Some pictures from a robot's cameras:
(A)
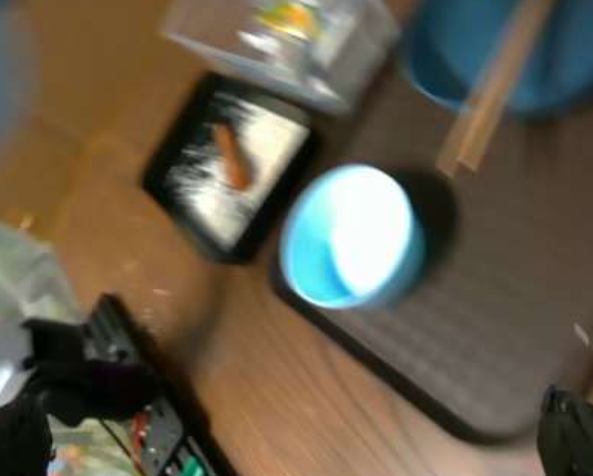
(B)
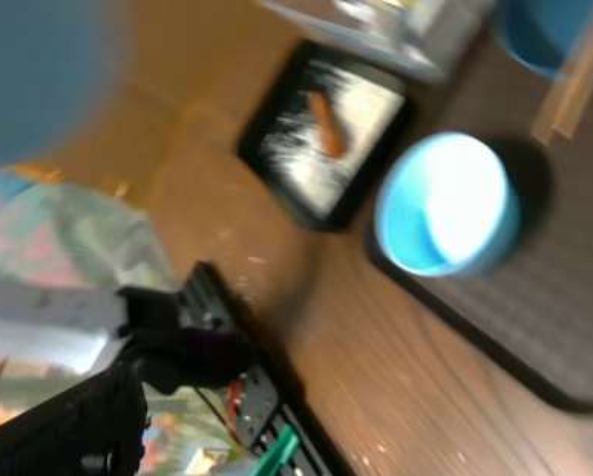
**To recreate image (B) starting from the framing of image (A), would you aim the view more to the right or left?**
Left.

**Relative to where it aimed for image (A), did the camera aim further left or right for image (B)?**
Left.

